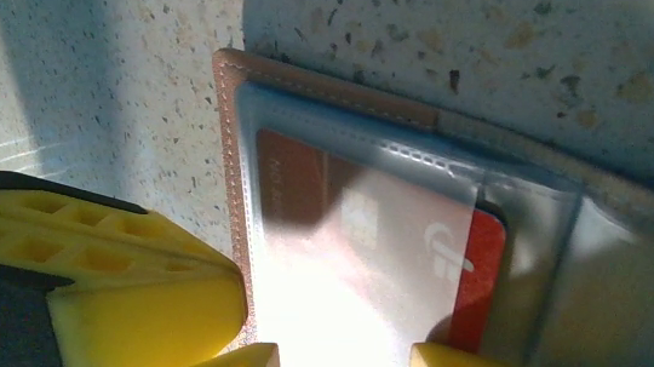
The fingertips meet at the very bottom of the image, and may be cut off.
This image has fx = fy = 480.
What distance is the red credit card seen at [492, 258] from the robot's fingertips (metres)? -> 0.038 m, roughly.
